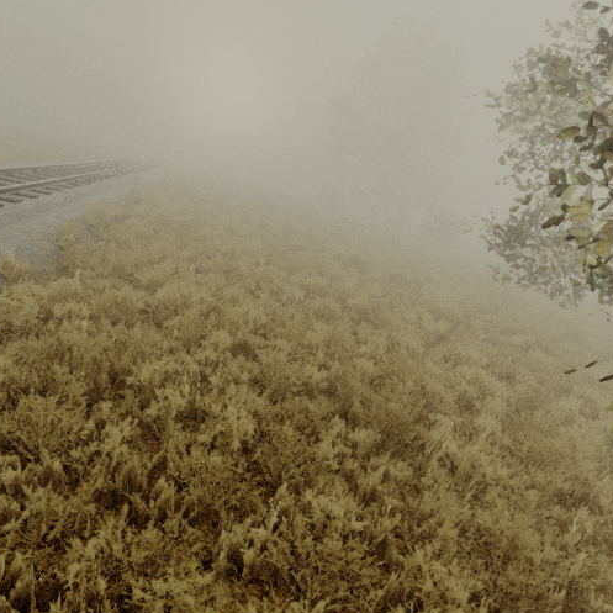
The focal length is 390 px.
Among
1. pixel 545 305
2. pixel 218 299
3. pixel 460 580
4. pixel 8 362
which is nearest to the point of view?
pixel 460 580

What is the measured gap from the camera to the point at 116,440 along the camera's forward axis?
3.35 metres

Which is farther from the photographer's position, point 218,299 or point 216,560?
point 218,299

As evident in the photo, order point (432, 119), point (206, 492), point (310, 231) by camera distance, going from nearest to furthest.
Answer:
point (206, 492) → point (310, 231) → point (432, 119)

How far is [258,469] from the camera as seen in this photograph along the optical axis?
4028 millimetres

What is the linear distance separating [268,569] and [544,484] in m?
3.21

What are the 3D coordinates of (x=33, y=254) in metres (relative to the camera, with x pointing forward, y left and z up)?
(7.32, 5.08, 0.96)

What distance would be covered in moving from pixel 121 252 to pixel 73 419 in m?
5.92

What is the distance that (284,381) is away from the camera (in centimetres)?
522

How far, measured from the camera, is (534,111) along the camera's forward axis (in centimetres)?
791

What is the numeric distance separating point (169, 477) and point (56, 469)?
36.8 inches

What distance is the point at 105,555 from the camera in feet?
8.15

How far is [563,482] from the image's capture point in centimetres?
473

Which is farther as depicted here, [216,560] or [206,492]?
[206,492]

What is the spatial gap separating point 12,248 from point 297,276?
6407mm

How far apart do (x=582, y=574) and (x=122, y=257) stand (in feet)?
26.9

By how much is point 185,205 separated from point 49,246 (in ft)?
36.7

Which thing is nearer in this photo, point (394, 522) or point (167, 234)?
point (394, 522)

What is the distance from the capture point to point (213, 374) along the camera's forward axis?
5.48 m

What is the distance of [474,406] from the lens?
674cm

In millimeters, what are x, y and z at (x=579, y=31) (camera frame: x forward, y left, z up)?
(8194, -5545, 5590)
